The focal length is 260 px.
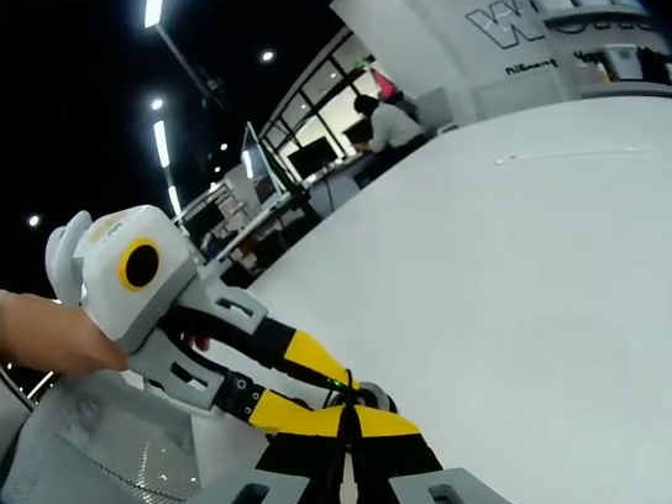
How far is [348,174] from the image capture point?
2.162m

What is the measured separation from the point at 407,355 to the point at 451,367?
0.118 feet

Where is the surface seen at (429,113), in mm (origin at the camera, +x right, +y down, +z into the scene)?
(798, -1252, 1981)

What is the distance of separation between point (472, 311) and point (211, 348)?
0.406m

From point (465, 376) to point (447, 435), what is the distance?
0.037m

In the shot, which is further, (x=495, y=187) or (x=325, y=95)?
(x=325, y=95)

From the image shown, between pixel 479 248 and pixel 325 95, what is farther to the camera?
pixel 325 95

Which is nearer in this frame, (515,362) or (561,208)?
(515,362)

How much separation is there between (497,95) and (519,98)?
0.331ft

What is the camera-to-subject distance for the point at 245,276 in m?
3.523

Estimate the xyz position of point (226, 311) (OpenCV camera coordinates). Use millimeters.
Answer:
(-68, 36, 148)

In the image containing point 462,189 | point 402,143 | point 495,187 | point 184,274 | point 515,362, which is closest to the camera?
point 515,362

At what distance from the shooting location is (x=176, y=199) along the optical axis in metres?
4.261

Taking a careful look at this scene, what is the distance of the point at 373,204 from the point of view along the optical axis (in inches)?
21.85

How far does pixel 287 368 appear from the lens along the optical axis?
5.52 inches

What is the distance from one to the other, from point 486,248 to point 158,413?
1.387 ft

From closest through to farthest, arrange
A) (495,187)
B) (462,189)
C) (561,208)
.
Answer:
(561,208) < (495,187) < (462,189)

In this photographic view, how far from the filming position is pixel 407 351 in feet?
0.541

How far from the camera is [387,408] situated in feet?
0.397

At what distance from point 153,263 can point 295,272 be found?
35.0 cm

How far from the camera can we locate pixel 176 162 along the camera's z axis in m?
3.389

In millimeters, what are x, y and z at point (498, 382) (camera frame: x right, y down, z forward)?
(85, 66, 105)

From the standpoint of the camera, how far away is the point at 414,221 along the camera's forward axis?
0.351 metres
